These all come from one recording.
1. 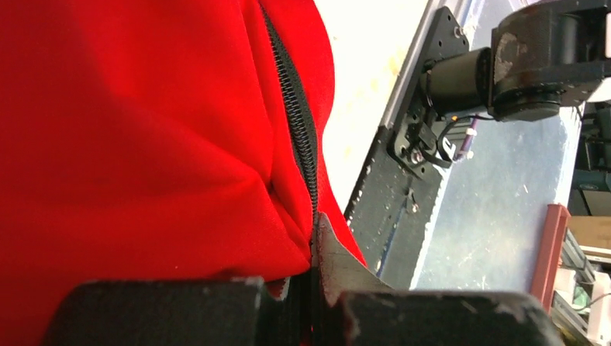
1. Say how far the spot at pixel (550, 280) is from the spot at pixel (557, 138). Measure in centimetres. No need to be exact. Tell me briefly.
Estimated: 28 cm.
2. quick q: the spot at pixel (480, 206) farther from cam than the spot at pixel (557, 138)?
No.
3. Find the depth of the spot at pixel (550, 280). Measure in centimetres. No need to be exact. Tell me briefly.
57 cm, roughly.
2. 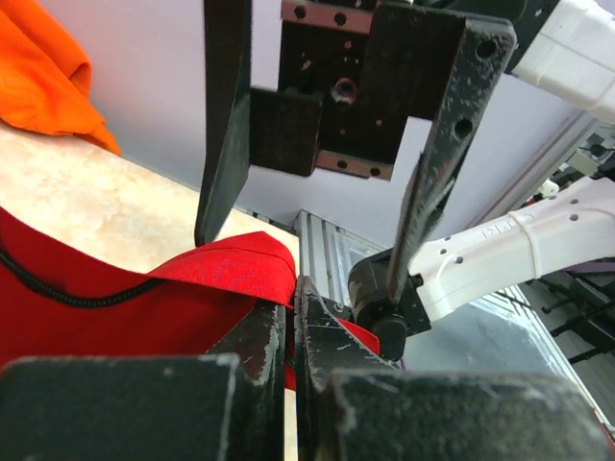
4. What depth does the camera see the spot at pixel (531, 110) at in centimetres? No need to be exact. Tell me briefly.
Estimated at 65 cm.
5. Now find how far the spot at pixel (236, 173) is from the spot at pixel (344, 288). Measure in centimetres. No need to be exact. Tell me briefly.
roughly 42 cm
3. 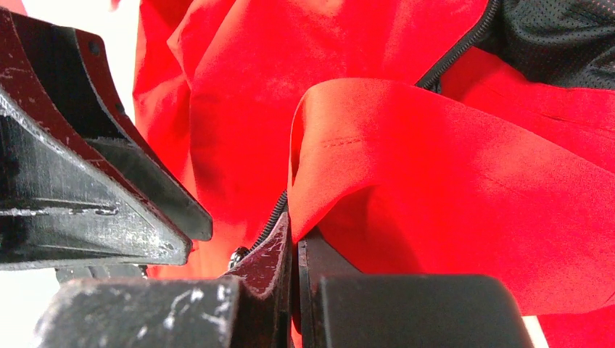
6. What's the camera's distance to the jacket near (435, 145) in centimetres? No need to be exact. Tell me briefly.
Looks like 15 cm.
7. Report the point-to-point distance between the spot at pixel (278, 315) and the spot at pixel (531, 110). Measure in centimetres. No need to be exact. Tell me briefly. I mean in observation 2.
68 cm
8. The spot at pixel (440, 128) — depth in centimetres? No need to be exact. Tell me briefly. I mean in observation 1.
About 37 cm from the camera.
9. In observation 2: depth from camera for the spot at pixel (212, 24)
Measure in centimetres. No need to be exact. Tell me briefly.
19 cm, roughly.
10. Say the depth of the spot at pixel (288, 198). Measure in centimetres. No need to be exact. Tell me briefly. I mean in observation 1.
Approximately 9 cm.
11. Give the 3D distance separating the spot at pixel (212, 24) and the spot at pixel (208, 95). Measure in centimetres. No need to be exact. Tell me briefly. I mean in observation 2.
3 cm
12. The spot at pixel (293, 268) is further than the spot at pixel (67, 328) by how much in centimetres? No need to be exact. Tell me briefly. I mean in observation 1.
Approximately 5 cm.
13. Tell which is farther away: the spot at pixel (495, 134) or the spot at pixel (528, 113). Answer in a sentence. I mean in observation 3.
The spot at pixel (528, 113) lies farther out.
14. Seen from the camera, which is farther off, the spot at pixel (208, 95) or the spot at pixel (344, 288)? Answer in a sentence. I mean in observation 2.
I'd go with the spot at pixel (344, 288).
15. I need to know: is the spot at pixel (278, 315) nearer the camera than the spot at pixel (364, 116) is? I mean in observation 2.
Yes.
